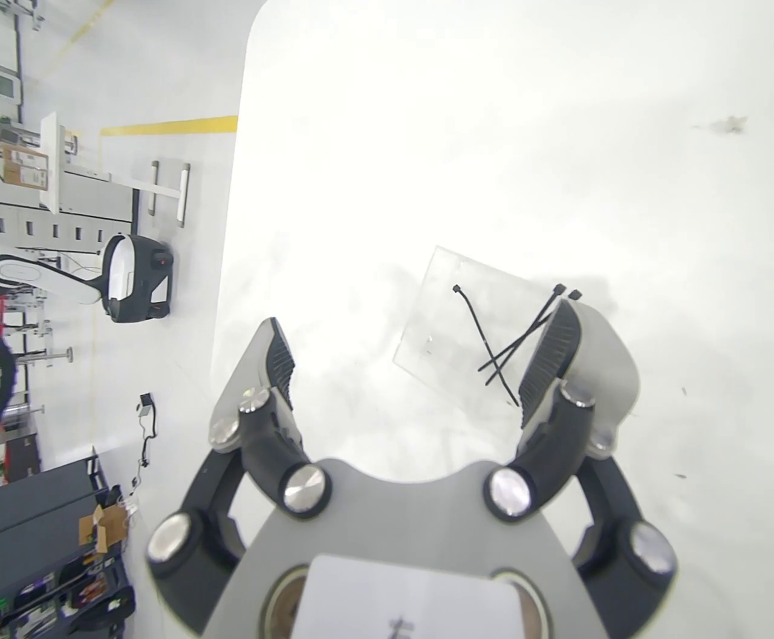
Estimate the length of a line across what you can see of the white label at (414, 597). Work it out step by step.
Actual span ≈ 3.8 cm
Endpoints: (301, 597), (536, 597)
Span in pixels = 536 − 301 = 235 px
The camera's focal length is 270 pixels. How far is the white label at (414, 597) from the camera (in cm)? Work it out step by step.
Distance = focal length × actual span / span in pixels = 270 × 3.8 / 235 = 4.4 cm
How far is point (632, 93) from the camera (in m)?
0.156
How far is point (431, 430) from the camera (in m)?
0.221
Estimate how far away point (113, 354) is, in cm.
301.6
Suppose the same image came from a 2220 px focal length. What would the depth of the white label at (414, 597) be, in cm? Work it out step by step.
Distance = focal length × actual span / span in pixels = 2220 × 3.8 / 235 = 35.9 cm
